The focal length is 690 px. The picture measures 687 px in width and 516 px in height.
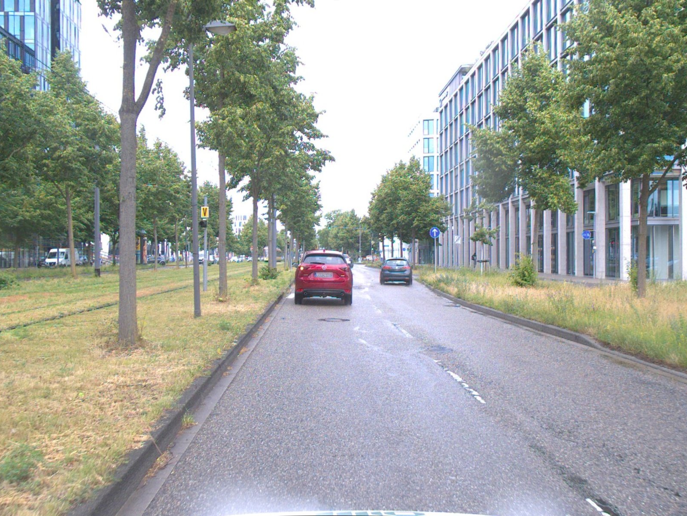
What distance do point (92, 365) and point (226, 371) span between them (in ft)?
5.44

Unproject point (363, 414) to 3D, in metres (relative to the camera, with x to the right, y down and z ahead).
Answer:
(0.19, 1.48, 6.92)

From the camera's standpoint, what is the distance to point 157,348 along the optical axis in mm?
9768

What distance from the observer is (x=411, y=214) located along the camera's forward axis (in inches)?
2659

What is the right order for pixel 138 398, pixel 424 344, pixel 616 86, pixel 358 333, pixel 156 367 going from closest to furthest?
pixel 138 398, pixel 156 367, pixel 424 344, pixel 358 333, pixel 616 86

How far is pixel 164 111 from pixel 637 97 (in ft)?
42.2

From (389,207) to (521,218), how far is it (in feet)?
43.5

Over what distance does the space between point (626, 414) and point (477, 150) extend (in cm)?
2331

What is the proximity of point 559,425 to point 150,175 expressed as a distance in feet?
149

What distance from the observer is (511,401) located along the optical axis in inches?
300

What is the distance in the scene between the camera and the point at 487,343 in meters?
12.7

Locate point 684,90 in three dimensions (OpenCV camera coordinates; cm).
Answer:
(889, -417, 1819)

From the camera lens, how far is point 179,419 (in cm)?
599

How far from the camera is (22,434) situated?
5215 mm

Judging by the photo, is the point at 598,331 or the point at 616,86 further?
the point at 616,86

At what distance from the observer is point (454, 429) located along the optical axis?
6.20 meters

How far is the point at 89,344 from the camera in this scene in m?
11.2

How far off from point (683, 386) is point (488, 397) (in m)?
2.63

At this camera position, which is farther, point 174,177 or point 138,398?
point 174,177

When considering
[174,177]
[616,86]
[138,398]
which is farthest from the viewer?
[174,177]

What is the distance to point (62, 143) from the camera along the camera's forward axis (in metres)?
37.5

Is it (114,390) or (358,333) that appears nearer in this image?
(114,390)

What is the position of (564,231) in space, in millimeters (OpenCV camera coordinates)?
(18616, -2075, 58722)
